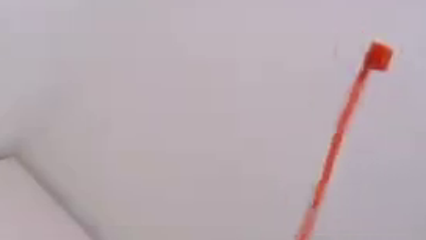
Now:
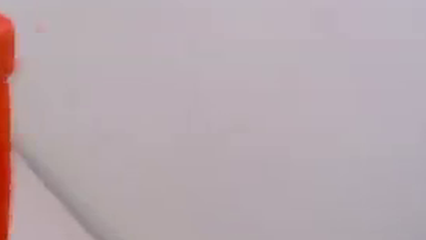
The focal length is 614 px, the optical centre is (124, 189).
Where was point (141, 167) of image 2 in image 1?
[159, 195]
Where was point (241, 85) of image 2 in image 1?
[251, 118]
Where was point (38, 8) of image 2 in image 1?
[63, 53]
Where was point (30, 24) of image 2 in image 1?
[55, 67]
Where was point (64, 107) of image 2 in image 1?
[86, 141]
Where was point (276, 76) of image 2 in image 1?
[283, 109]
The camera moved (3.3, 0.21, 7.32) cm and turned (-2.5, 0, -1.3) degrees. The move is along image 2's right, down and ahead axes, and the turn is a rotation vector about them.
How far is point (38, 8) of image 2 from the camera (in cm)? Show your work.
Match in image 1: (63, 53)
Lens distortion: small
Corrected for the turn = (63, 53) rotated by (2.5, 0, 1.3) degrees = (66, 23)
Parallax in x = 66 - 38 = 28 px
Pixels from centre = 66 - 124 = -58 px
Depth = (focal length · move right - pixels from centre · move ahead) / parallax = (614 · 3.3 - (-58) · 7.32) / 28 = (2026.2 - (-424.56)) / 28 = 2450.76 / 28 = 87.5 cm
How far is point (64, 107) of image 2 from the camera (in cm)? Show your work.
Match in image 1: (86, 141)
Lens distortion: small
Corrected for the turn = (86, 141) rotated by (2.5, 0, 1.3) degrees = (87, 113)
Parallax in x = 87 - 64 = 23 px
Pixels from centre = 87 - 124 = -37 px
Depth = (focal length · move right - pixels from centre · move ahead) / parallax = (614 · 3.3 - (-37) · 7.32) / 23 = (2026.2 - (-270.84)) / 23 = 2297.04 / 23 = 99.9 cm
